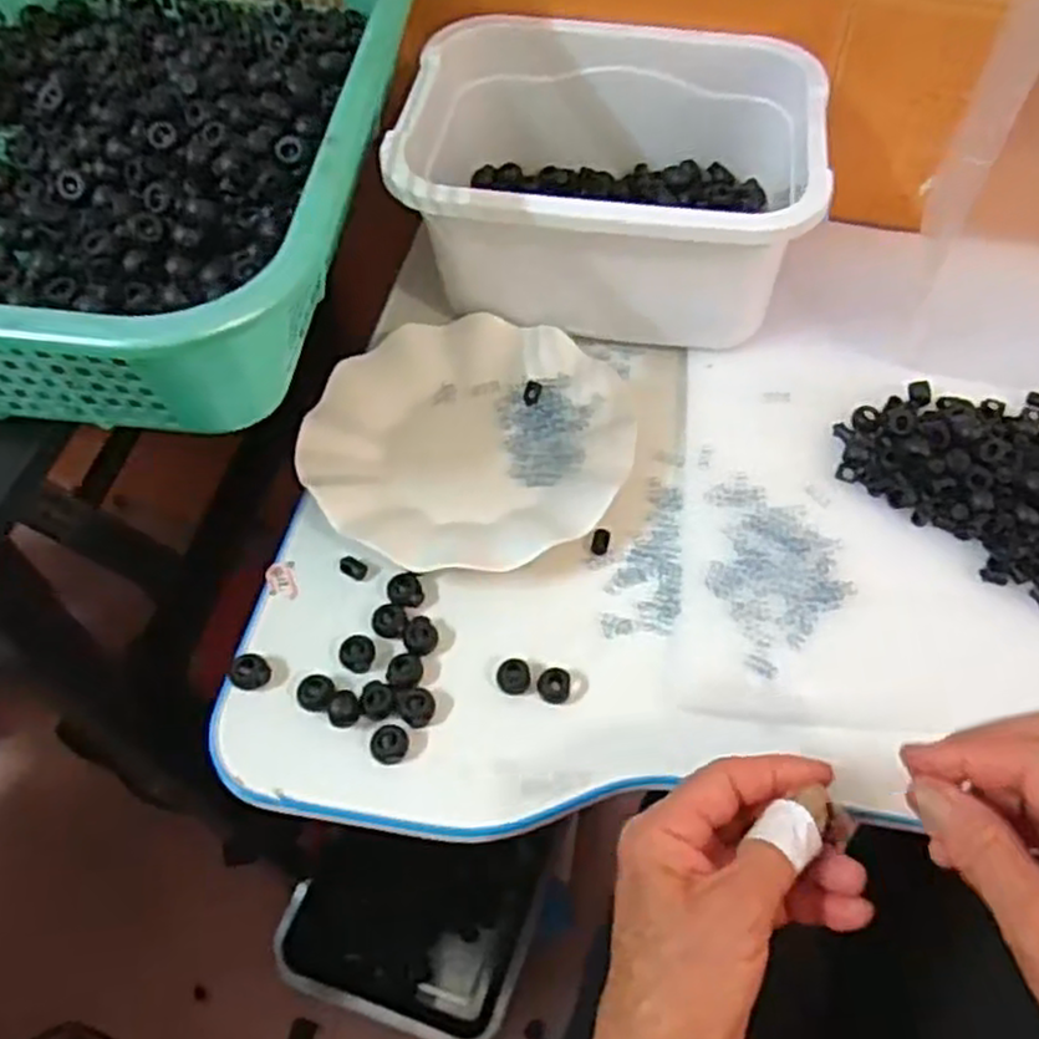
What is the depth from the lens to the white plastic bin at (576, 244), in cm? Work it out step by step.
Opposite edges: (382, 181), (833, 181)
Real span parallel to the image plane ≈ 28.5 cm
Apparent span = 833 − 382 = 451 px
Focal length ≈ 860 px
Distance from the camera = focal length × real span ÷ apparent span = 860 × 28.5 ÷ 451 = 54.3 cm
